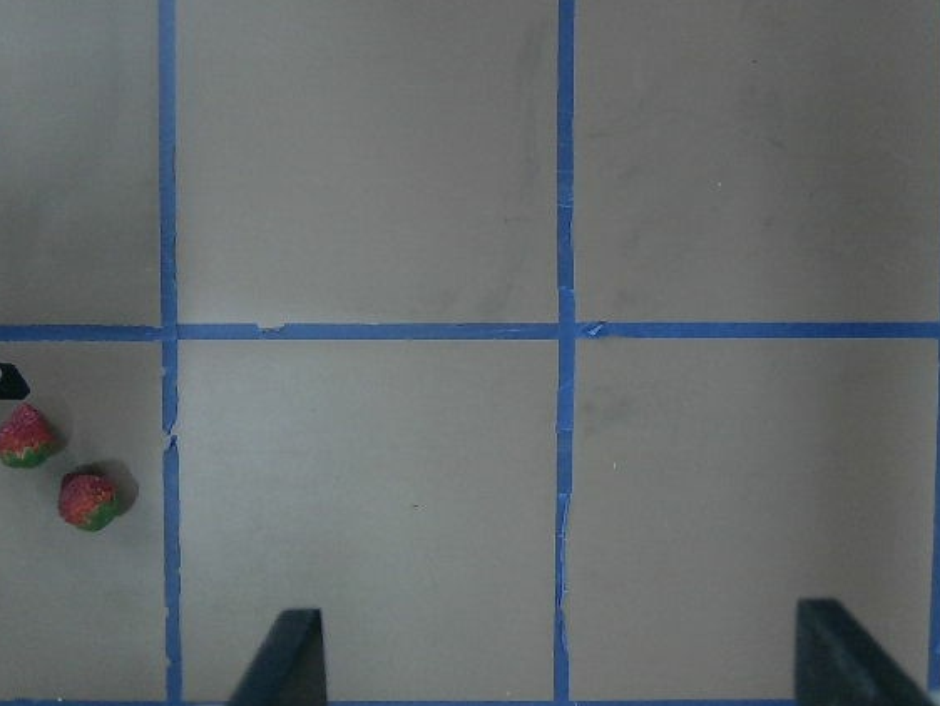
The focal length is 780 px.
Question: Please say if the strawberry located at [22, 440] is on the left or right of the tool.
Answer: left

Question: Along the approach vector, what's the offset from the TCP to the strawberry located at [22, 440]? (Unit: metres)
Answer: 0.285

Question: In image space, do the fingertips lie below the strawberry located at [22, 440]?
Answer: yes

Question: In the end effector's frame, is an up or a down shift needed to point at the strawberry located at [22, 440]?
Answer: down

